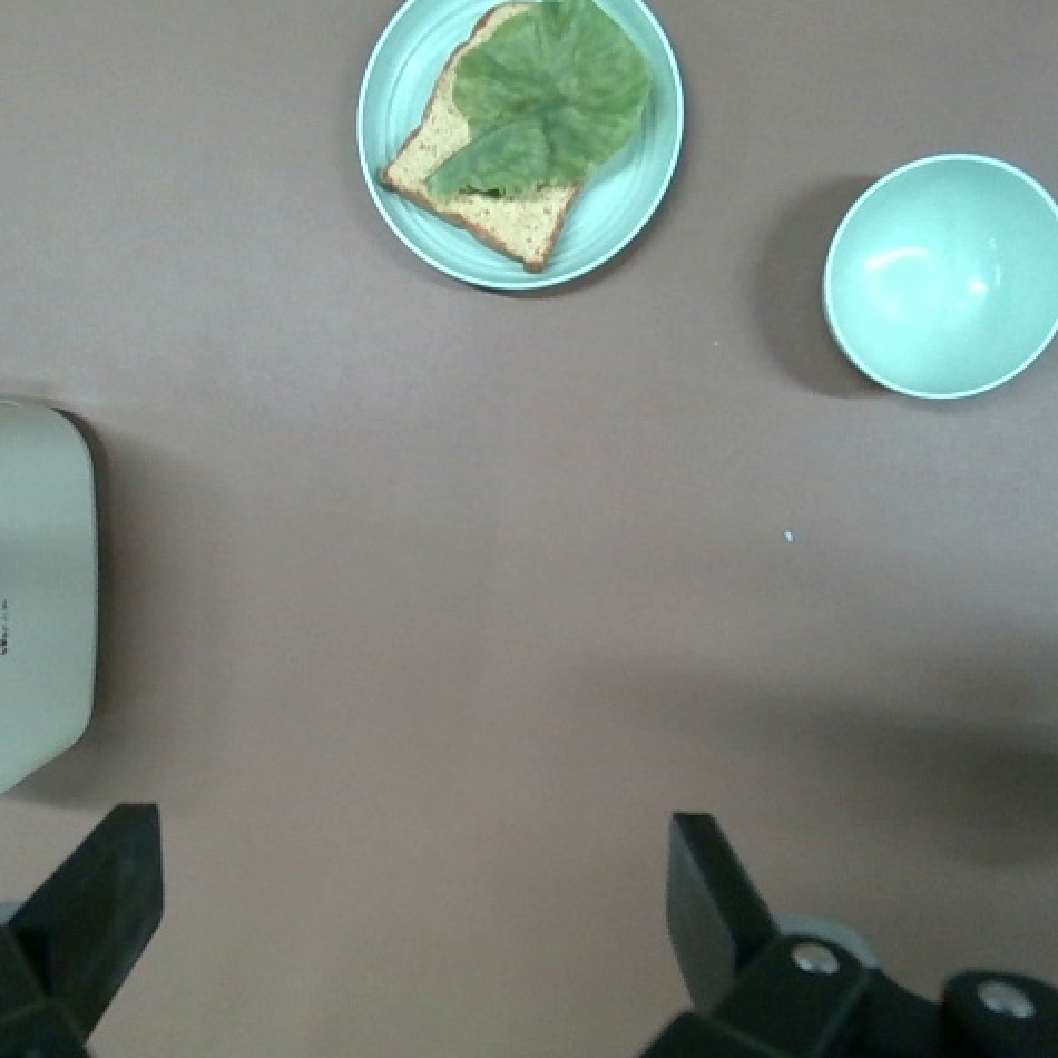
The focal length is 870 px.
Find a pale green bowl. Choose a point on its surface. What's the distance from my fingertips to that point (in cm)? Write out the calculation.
Where the fingertips would meet: at (416, 859), depth: about 16.4 cm
Pale green bowl: at (949, 268), depth: about 52.2 cm
Ahead = object depth - fingertip depth = 52.2 - 16.4 = 35.8 cm
Right of the fingertips: about 30.2 cm
Down from the fingertips: about -22.4 cm
Distance = sqrt(ahead^2 + right^2 + down^2) = sqrt(35.8^2 + 30.2^2 + (-22.4)^2) = 51.9 cm
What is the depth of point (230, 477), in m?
0.594
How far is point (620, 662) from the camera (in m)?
0.584
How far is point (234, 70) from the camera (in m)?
0.558
